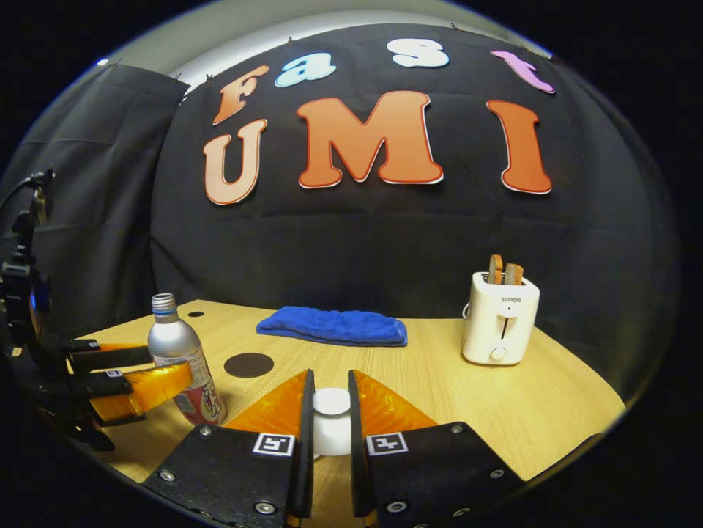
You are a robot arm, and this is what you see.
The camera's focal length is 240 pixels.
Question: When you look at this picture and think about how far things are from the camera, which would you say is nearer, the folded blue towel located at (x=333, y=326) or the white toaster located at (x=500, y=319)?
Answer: the white toaster

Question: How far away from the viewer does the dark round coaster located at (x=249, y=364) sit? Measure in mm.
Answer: 378mm

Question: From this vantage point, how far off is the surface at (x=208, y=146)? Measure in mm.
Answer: 711mm

